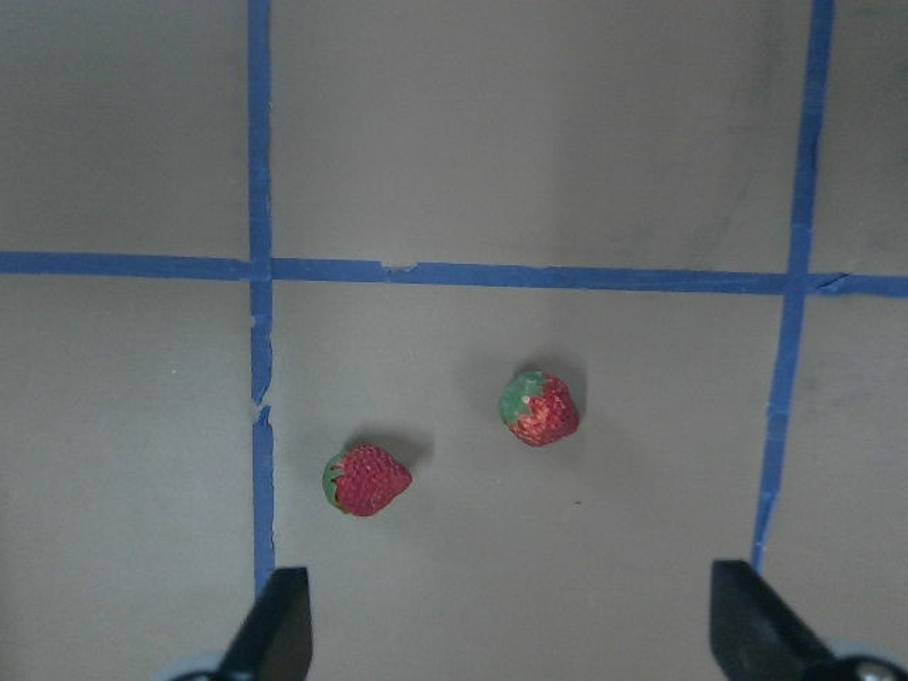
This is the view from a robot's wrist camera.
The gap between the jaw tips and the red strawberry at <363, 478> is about 0.135 m.
